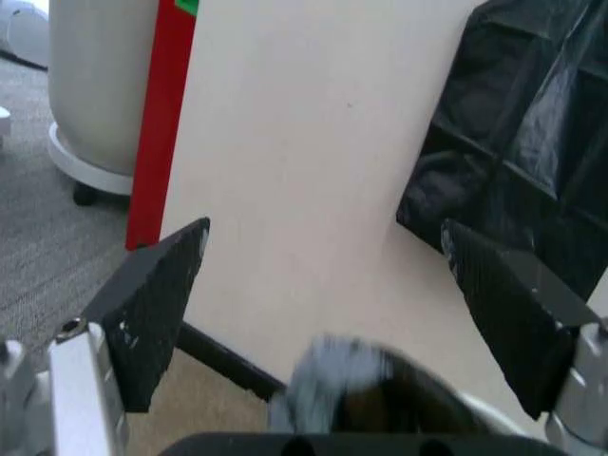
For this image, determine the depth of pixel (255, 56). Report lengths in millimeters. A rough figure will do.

Around 504 millimetres.

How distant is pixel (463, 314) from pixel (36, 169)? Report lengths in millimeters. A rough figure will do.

That's roughly 1176 millimetres.

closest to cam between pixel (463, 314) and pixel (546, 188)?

It's pixel (546, 188).

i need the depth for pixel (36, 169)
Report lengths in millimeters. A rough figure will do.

Looks like 917 millimetres.

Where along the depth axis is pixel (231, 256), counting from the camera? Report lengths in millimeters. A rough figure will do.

I'd say 601 millimetres.

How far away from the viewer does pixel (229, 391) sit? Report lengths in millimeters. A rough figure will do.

642 millimetres.

